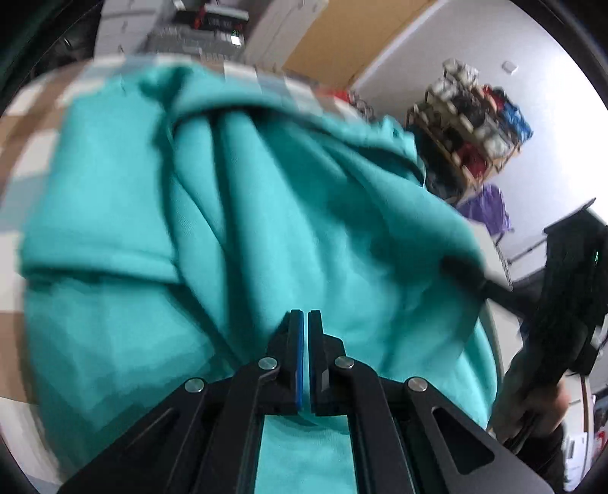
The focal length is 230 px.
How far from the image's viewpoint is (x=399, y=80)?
1.38 m

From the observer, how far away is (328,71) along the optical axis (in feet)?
5.02

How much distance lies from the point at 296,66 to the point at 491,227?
1.81 metres

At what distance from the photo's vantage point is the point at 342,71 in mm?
1552

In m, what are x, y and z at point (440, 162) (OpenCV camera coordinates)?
(0.792, -0.573, 1.106)

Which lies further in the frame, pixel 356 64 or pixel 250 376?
pixel 356 64

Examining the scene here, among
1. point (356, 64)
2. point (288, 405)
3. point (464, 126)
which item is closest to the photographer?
point (288, 405)

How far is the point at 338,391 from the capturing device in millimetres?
67

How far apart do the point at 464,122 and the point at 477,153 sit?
0.18 meters

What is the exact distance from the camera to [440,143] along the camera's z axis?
103.2 centimetres

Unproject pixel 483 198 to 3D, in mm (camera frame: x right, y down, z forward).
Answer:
(910, -315, 898)

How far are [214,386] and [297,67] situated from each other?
2.12m

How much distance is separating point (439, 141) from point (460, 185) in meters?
0.27

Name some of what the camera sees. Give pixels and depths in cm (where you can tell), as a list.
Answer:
- purple cloth (486,209): 88.0 cm
- silver suitcase (198,42)
- large teal sweatshirt (266,228)
- cluttered wooden shelf (475,125): 83.6 cm
- checked tablecloth (34,125)

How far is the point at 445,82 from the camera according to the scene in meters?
0.87

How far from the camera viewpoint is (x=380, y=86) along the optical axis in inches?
61.14

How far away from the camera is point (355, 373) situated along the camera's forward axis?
0.225ft
